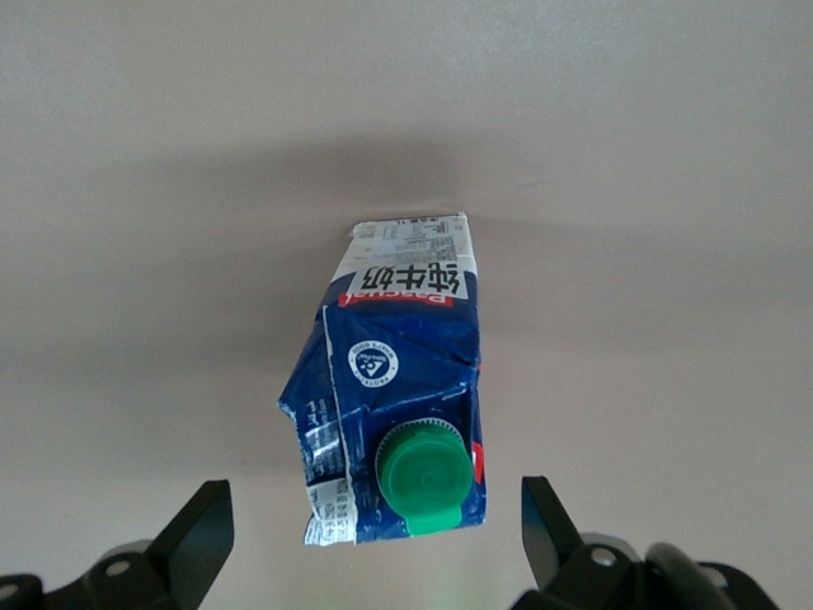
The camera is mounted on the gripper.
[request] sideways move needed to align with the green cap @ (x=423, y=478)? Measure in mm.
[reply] right: 15 millimetres
